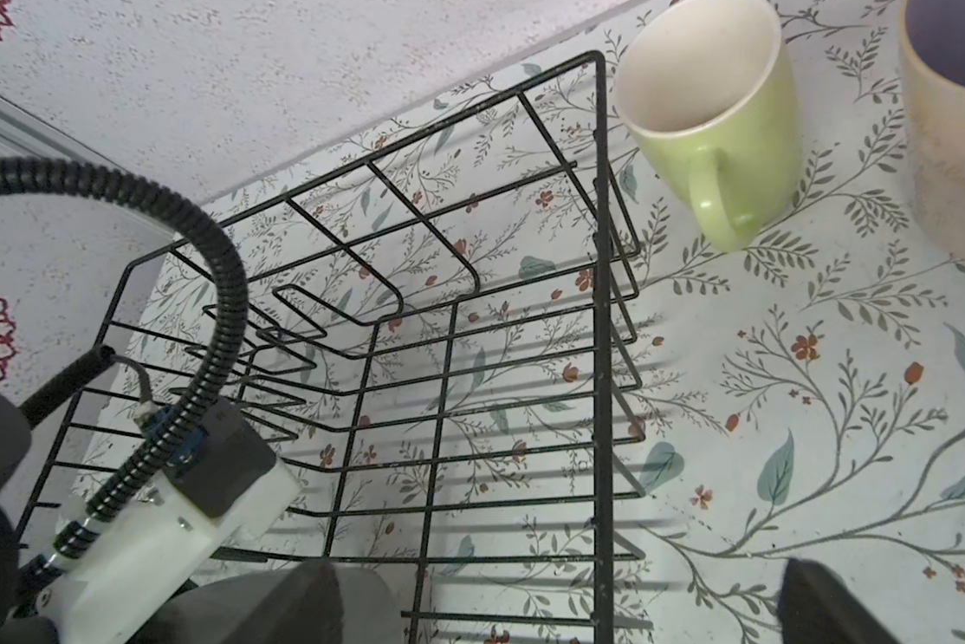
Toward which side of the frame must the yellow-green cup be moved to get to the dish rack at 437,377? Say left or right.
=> Left.
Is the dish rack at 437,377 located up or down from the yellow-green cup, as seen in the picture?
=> Down.
